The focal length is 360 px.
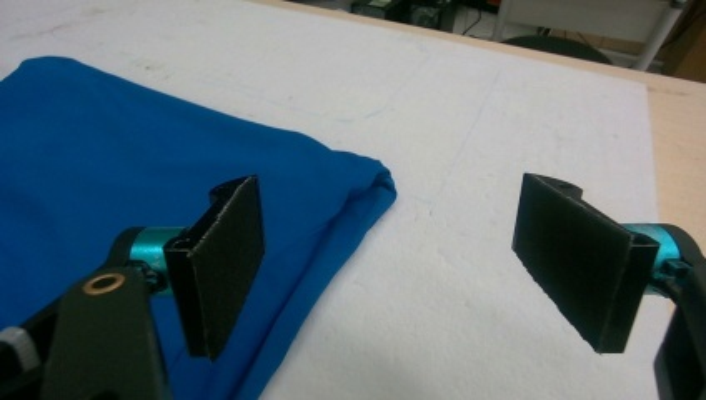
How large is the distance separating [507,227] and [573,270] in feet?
0.420

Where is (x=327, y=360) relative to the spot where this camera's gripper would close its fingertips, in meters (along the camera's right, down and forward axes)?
(-0.019, 0.060, 0.041)

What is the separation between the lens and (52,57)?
321mm

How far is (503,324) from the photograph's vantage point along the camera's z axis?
6.49 inches

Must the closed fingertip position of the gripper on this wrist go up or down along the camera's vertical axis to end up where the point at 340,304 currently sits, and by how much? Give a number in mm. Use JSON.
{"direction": "down", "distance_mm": 41}

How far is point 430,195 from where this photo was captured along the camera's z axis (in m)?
0.224

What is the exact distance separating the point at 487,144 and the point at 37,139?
0.326 m

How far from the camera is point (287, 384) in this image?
0.146 m

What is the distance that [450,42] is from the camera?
0.391 metres

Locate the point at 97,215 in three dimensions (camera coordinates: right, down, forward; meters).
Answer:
(-0.148, 0.009, 0.209)

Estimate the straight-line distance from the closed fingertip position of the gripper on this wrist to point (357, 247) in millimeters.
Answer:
83

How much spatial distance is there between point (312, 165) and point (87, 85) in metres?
0.235

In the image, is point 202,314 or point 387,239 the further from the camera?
point 387,239

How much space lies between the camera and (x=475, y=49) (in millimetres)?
379

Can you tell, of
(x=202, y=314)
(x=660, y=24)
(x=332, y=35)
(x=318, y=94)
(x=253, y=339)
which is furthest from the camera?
(x=660, y=24)

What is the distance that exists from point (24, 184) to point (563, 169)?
34.8cm

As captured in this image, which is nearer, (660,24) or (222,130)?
(222,130)

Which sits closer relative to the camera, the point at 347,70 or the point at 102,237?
the point at 102,237

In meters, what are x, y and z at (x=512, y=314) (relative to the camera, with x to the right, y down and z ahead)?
(0.075, 0.053, 0.168)

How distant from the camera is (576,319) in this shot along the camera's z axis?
0.274ft

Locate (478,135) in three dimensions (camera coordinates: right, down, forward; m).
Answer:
(0.095, -0.048, 0.269)

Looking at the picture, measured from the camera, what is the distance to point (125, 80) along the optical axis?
12.60 inches

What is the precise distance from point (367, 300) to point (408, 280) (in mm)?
24

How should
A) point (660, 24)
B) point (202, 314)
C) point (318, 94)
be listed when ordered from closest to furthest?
point (202, 314) → point (318, 94) → point (660, 24)

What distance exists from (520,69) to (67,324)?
386mm

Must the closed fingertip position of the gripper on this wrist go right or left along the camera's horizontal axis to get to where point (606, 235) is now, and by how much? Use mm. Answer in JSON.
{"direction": "right", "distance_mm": 44}

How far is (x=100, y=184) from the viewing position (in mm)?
228
